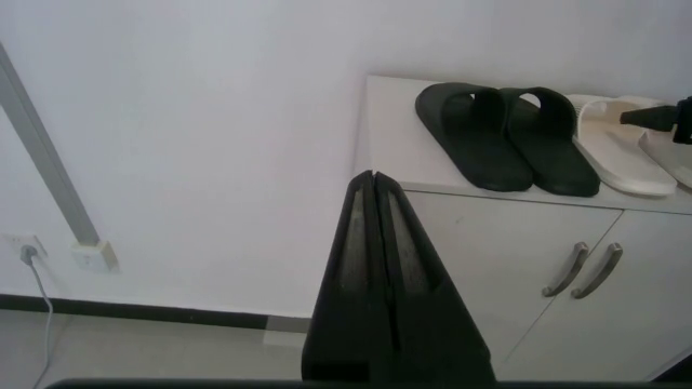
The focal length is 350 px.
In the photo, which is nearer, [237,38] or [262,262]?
[237,38]

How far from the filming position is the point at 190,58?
18.97 inches

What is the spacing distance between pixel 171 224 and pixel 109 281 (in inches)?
10.04

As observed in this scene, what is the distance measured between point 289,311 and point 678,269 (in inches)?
27.64

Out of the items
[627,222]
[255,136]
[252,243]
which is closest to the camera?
[627,222]

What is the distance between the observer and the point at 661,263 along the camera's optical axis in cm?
35.9

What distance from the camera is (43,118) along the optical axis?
0.53 metres

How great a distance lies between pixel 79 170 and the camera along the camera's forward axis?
0.59m

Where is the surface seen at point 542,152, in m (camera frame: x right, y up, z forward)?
(0.186, 0.043, 0.327)

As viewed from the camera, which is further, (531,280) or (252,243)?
(252,243)

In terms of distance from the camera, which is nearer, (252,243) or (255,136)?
(255,136)

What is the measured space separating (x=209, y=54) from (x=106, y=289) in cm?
61.3

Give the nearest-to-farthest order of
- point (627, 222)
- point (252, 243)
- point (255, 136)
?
point (627, 222), point (255, 136), point (252, 243)

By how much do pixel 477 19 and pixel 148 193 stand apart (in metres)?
0.59

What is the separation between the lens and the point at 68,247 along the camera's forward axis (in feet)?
2.30

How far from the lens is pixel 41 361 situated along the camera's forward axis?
76.4cm

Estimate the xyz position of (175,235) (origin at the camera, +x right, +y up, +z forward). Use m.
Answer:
(-0.328, -0.071, 0.680)

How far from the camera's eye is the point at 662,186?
30.9 cm

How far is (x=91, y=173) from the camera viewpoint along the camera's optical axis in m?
0.59

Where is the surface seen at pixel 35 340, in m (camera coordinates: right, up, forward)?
(-0.705, -0.325, 0.789)

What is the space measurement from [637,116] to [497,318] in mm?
263

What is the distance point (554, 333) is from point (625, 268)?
5.18 inches

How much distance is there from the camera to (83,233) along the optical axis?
66.3 centimetres
